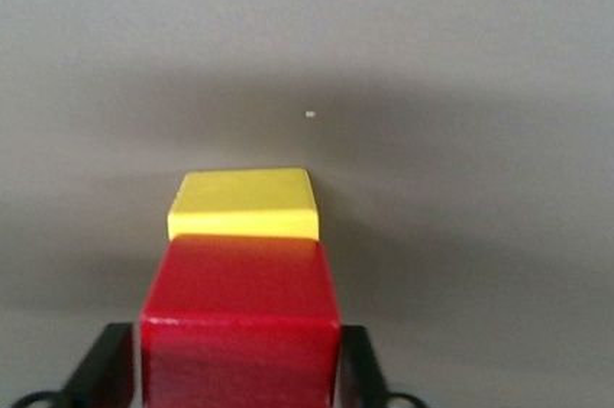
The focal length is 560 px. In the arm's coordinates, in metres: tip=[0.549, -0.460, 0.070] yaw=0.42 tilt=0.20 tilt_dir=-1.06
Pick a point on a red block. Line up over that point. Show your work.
Red block: pixel (239, 372)
Spot straight below the gripper: (235, 352)
Error right in the picture ≈ 0.003 m
Error up in the picture ≈ 0.014 m, ignoring height (the point only appears below the landing spot because of the viewpoint)
Picture right, in the arm's axes = (cos(yaw), sin(yaw)) = (cos(0.42), sin(0.42)) = (0.913, 0.408)
Picture up, in the arm's axes = (-sin(yaw), cos(yaw)) = (-0.408, 0.913)
Move = error right × picture right + error up × picture up = 0.003 × (0.913, 0.408) + 0.014 × (-0.408, 0.913) = (-0.003, 0.014) m
New position = tip + move = (0.549, -0.460) + (-0.003, 0.014) = (0.546, -0.446) m
Length of the move = √((-0.003)² + 0.014²) = 0.014 m
Lined up to begin with (within 0.02 m)? 0.014 < 0.02, so yes
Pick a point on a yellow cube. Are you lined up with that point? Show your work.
Yellow cube: pixel (245, 204)
Spot straight below the gripper: (235, 352)
Error right in the picture ≈ 0.004 m
Error up in the picture ≈ 0.032 m
Picture right, in the arm's axes = (cos(yaw), sin(yaw)) = (cos(0.42), sin(0.42)) = (0.913, 0.408)
Picture up, in the arm's axes = (-sin(yaw), cos(yaw)) = (-0.408, 0.913)
Move = error right × picture right + error up × picture up = 0.004 × (0.913, 0.408) + 0.032 × (-0.408, 0.913) = (-0.009, 0.031) m
New position = tip + move = (0.549, -0.460) + (-0.009, 0.031) = (0.540, -0.429) m
Length of the move = √((-0.009)² + 0.031²) = 0.032 m
Lined up (within 0.02 m)? 0.032 ≥ 0.02, so no
